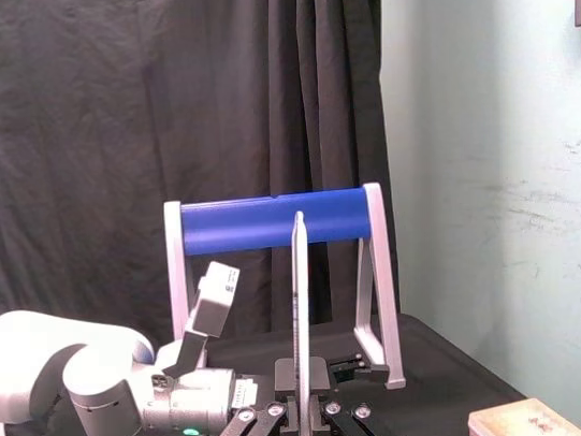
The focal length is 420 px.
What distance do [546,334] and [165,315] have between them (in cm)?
101.1

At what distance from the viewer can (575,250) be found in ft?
2.512

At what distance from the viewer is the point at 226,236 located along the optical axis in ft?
1.856

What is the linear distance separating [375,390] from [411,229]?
31.81 inches

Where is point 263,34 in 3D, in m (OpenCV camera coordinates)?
(-0.071, -0.481, 1.106)

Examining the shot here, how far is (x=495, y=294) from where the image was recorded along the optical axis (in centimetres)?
98.9

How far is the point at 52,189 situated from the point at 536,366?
1386 mm

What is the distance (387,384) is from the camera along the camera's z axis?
1.917 feet

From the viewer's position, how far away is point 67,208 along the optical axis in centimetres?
130.0

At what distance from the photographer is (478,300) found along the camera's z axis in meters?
1.054

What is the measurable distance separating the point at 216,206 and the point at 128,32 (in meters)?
0.891

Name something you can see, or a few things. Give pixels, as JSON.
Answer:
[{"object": "thermometer", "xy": [300, 298]}]

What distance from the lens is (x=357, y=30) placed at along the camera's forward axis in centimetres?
88.8

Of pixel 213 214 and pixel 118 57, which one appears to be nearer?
pixel 213 214

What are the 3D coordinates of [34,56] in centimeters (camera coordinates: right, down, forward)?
(-77.6, -49.1, 124.4)

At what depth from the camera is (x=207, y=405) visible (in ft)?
1.190

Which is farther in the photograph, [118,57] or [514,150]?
[118,57]

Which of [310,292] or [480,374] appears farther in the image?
[310,292]
